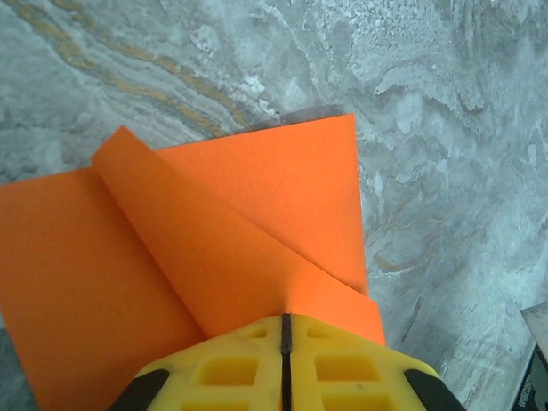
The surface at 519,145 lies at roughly 0.27 meters from the camera.
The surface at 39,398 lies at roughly 0.06 meters from the camera.
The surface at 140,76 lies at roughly 0.07 meters from the camera.
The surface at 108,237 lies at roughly 0.07 meters from the camera.
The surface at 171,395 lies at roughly 0.06 meters from the camera.
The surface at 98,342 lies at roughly 0.07 meters from the camera.
